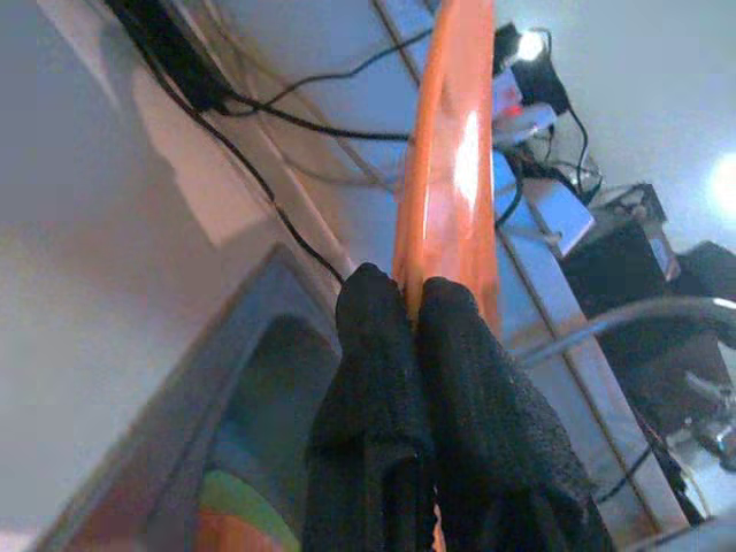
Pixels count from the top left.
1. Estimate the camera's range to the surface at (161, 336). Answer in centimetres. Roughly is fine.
21
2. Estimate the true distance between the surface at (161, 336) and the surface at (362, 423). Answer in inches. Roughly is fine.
7
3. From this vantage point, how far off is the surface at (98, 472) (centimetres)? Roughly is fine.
15
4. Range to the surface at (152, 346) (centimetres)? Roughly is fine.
20
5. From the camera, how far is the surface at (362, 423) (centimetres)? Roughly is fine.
6
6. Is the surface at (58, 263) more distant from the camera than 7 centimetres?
Yes
